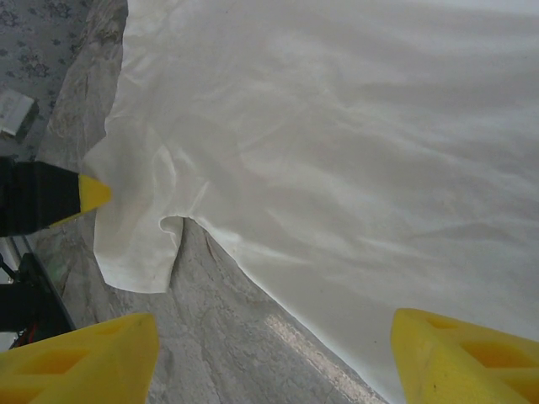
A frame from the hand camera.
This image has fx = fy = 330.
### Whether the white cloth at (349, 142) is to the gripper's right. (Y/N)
Y

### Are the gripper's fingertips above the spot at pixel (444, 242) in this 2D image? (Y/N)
N.

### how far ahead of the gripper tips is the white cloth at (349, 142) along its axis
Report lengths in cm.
Approx. 13.4 centimeters.

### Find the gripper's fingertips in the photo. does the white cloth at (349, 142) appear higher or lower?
Higher.

